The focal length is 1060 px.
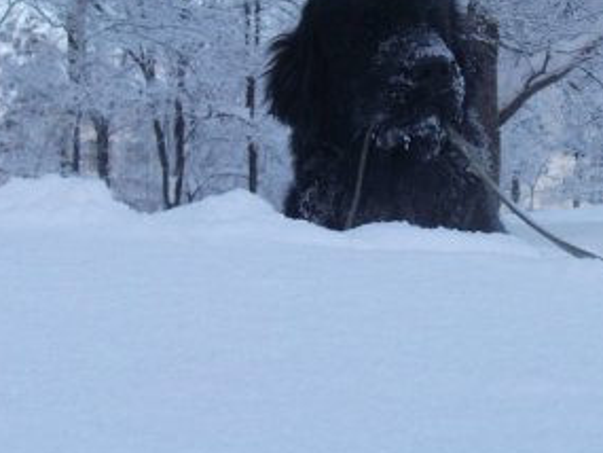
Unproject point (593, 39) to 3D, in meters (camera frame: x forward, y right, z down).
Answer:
(8.95, 2.50, -1.60)

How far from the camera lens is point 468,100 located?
5.67 m

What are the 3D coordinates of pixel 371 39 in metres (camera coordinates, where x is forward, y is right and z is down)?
(5.37, 0.36, -0.96)

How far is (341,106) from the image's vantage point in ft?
17.9

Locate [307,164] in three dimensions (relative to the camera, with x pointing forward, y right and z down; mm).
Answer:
(5703, 36, -338)

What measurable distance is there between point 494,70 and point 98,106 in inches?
382

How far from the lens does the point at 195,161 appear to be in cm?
2003

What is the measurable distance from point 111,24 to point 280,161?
11.1ft

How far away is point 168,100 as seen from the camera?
16.8 m

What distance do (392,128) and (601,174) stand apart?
19.9 m

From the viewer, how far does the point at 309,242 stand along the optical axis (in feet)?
10.7

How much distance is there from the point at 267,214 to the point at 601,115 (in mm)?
10896

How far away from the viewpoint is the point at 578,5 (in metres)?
9.16

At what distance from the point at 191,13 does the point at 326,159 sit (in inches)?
391

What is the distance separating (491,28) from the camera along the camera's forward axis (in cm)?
886

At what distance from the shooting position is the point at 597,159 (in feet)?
77.8

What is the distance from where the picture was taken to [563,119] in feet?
58.5
